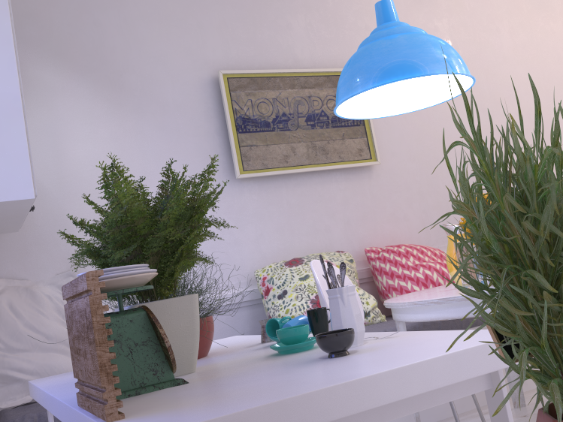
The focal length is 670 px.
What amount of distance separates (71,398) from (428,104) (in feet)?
6.44

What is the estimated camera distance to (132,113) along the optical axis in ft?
11.8

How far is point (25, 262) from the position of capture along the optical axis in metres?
3.24

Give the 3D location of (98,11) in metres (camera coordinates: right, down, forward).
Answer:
(-0.99, -1.08, 3.61)

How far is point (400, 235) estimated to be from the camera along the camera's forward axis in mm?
4185

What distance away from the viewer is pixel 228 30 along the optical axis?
3.92 metres

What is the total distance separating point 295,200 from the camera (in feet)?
12.8

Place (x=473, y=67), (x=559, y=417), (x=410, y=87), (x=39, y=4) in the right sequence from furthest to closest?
(x=473, y=67) → (x=39, y=4) → (x=410, y=87) → (x=559, y=417)

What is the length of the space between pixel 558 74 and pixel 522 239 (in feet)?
17.1

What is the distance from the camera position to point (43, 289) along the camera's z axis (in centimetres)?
321

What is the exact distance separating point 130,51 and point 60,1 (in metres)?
0.43

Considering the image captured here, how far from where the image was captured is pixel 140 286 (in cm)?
134

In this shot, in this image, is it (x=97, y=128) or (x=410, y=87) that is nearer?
(x=410, y=87)

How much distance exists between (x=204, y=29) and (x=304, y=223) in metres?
1.27

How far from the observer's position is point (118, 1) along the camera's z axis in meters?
3.67

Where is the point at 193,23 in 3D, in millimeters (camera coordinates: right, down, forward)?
(-505, -1079, 3835)

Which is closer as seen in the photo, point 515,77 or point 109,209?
point 109,209

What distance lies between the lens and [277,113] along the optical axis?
389 cm

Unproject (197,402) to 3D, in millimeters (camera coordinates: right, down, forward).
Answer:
(-134, 306, 1073)

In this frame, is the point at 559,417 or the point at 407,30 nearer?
the point at 559,417

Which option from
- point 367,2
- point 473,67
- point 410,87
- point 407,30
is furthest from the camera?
point 473,67

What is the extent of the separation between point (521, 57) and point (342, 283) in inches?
161

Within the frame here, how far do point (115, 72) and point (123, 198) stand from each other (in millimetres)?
2343
